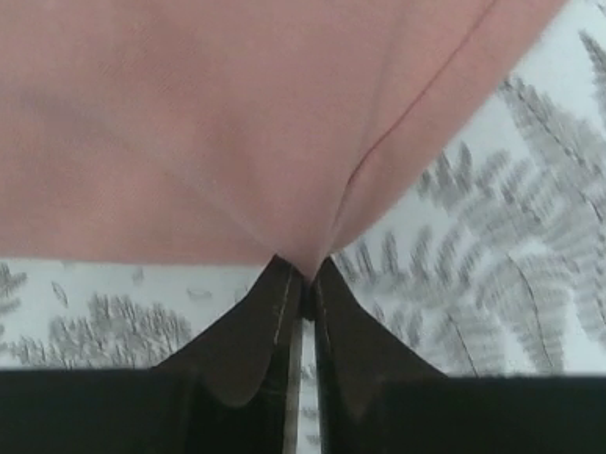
What's the camera's distance to pixel (x=191, y=47)? Reply in plain English. Answer: From the lens, pixel (x=191, y=47) is about 14.3 cm away.
For the log: distance between pixel (x=216, y=190) and the cloth located at (x=135, y=28)? Reply in plain English. Answer: The actual distance between pixel (x=216, y=190) and the cloth located at (x=135, y=28) is close to 4.4 cm.
Now find how far pixel (x=295, y=263) is from pixel (x=318, y=50). Reply in plain English. Answer: Taking depth into account, pixel (x=318, y=50) and pixel (x=295, y=263) are 5.0 cm apart.
